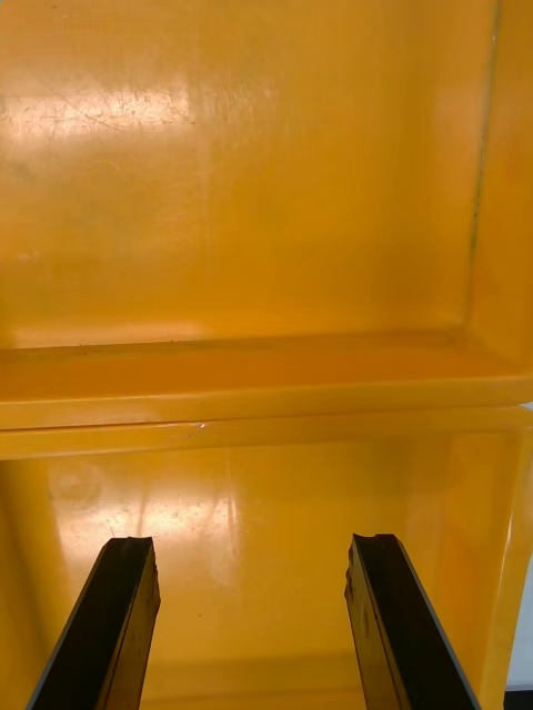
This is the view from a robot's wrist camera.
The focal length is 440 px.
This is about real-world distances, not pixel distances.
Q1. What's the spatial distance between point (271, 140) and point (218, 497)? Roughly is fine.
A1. 22 cm

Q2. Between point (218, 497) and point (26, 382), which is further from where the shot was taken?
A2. point (218, 497)

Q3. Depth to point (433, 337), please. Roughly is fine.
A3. 25 cm

